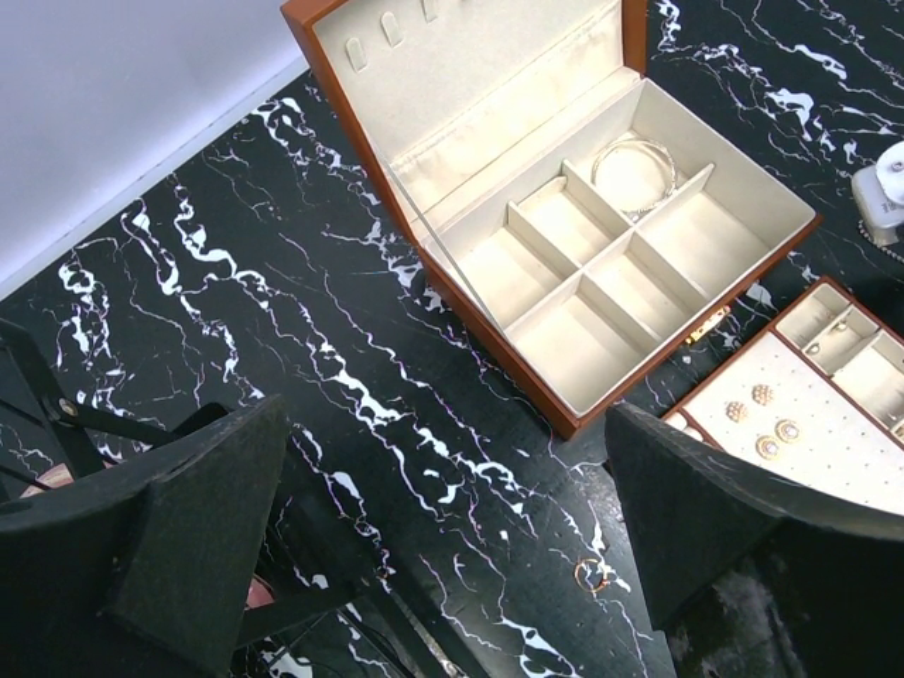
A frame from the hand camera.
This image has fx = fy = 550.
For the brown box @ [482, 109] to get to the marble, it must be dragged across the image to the left.
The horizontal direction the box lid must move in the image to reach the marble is left.
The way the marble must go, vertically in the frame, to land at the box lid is up.
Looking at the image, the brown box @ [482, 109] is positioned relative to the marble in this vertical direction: up.
